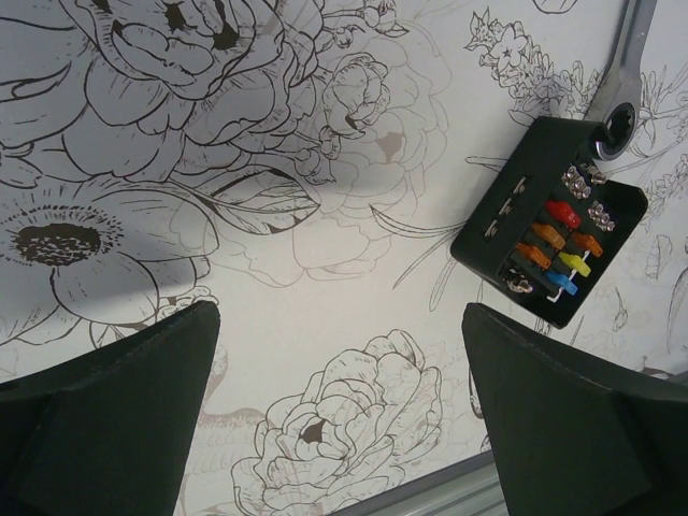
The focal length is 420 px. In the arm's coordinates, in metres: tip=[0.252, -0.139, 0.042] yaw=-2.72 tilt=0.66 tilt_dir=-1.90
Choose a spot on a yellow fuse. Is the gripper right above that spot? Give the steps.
Yellow fuse: pixel (572, 260)
Going straight down, the gripper lands at: (287, 269)
Error right in the picture ~ 0.146 m
Error up in the picture ~ -0.013 m, ignoring height (the point only appears above the landing spot because of the viewpoint)
Picture right, in the arm's axes = (cos(yaw), sin(yaw)) = (cos(-2.72), sin(-2.72)) = (-0.912, -0.409)
Picture up, in the arm's axes = (-sin(yaw), cos(yaw)) = (0.409, -0.912)
Move = error right * picture right + error up * picture up = 0.146 * (-0.912, -0.409) + (-0.013) * (0.409, -0.912) = (-0.138, -0.048) m
New position = tip + move = (0.252, -0.139) + (-0.138, -0.048) = (0.114, -0.187) m
Length of the move = sqrt((-0.138)**2 + (-0.048)**2) = 0.146 m
Lined up (within 0.02 m)? 0.146 >= 0.02, so no
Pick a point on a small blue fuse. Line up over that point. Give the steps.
Small blue fuse: pixel (557, 278)
Going straight down, the gripper lands at: (287, 269)
Error right in the picture ~ 0.140 m
Error up in the picture ~ -0.023 m
Picture right, in the arm's axes = (cos(yaw), sin(yaw)) = (cos(-2.72), sin(-2.72)) = (-0.912, -0.409)
Picture up, in the arm's axes = (-sin(yaw), cos(yaw)) = (0.409, -0.912)
Move = error right * picture right + error up * picture up = 0.140 * (-0.912, -0.409) + (-0.023) * (0.409, -0.912) = (-0.137, -0.036) m
New position = tip + move = (0.252, -0.139) + (-0.137, -0.036) = (0.115, -0.175) m
Length of the move = sqrt((-0.137)**2 + (-0.036)**2) = 0.142 m
Lined up already (within 0.02 m)? 0.142 >= 0.02, so no
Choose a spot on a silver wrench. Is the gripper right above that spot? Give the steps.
Silver wrench: pixel (615, 106)
Going straight down, the gripper lands at: (287, 269)
Error right in the picture ~ 0.190 m
Error up in the picture ~ 0.062 m
Picture right, in the arm's axes = (cos(yaw), sin(yaw)) = (cos(-2.72), sin(-2.72)) = (-0.912, -0.409)
Picture up, in the arm's axes = (-sin(yaw), cos(yaw)) = (0.409, -0.912)
Move = error right * picture right + error up * picture up = 0.190 * (-0.912, -0.409) + 0.062 * (0.409, -0.912) = (-0.148, -0.134) m
New position = tip + move = (0.252, -0.139) + (-0.148, -0.134) = (0.104, -0.273) m
Length of the move = sqrt((-0.148)**2 + (-0.134)**2) = 0.200 m
Lined up (within 0.02 m)? 0.200 >= 0.02, so no
